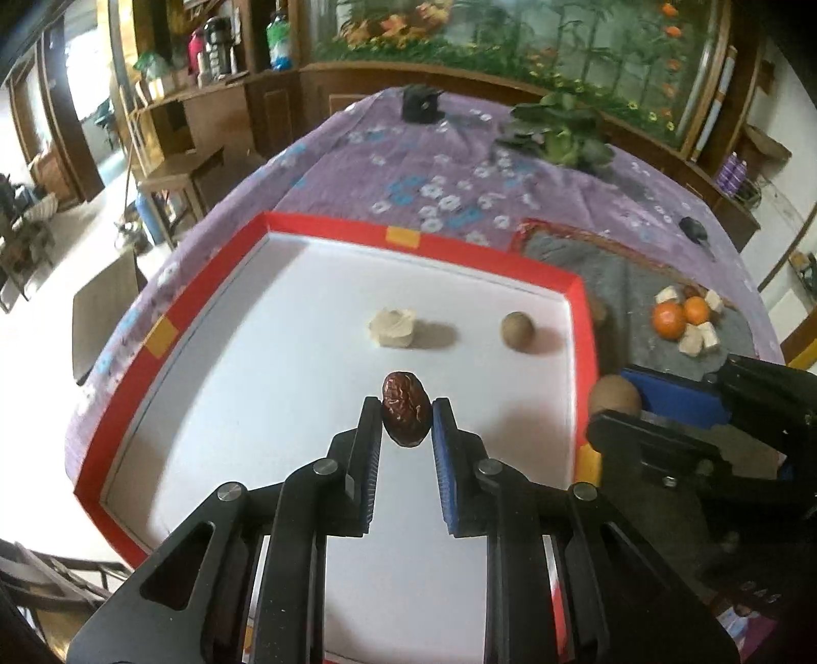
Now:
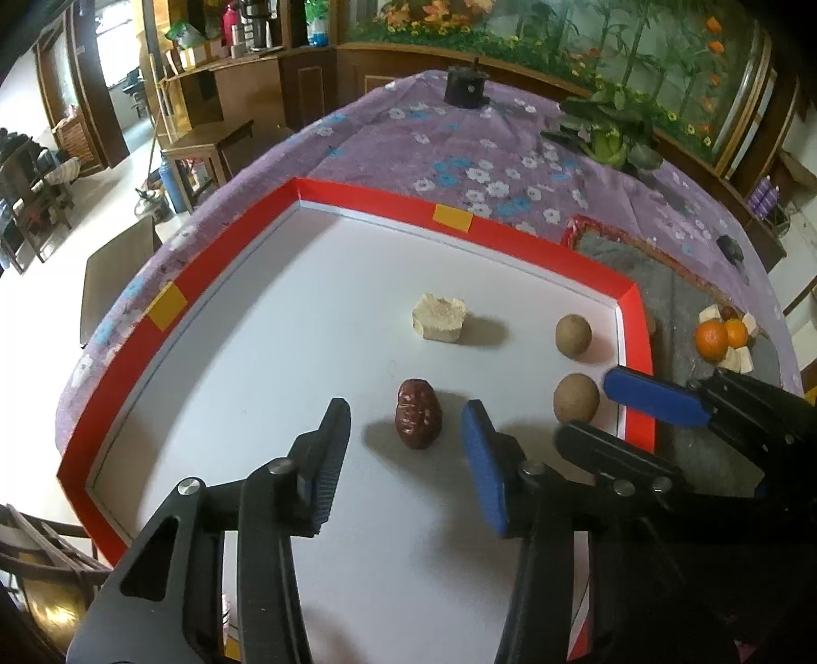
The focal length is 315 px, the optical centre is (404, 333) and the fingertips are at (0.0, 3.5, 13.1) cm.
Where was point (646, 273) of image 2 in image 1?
[598, 264]
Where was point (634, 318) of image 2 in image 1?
[579, 309]
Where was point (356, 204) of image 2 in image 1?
[318, 231]
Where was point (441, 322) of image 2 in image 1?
[394, 330]
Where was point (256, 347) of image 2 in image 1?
[240, 367]
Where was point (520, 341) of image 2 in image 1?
[468, 341]
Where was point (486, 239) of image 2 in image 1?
[435, 252]
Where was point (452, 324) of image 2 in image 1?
[403, 331]
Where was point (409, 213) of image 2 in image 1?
[365, 236]
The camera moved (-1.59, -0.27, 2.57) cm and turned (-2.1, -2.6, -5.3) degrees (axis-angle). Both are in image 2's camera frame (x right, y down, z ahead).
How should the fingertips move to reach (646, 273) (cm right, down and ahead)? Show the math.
In image 1: (598, 264)
Lens distortion: too large to triangulate
Depth ≈ 22.0 cm
Right of the camera ≈ 22.0 cm
Down from the camera ≈ -5.5 cm
Offset = (right, down, depth) - fingertips = (22.0, -5.5, 22.0) - (0.0, 3.5, 13.1) = (22.0, -9.0, 8.9) cm
Between the fingers? no
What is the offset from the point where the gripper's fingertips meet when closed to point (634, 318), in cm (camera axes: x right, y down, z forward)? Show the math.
In image 1: (579, 309)
Lens distortion: too large to triangulate
Depth ≈ 16.2 cm
Right of the camera ≈ 14.7 cm
Down from the camera ≈ -1.0 cm
Offset = (right, down, depth) - fingertips = (14.7, -1.0, 16.2) - (0.0, 3.5, 13.1) = (14.7, -4.5, 3.1) cm
Between the fingers? no
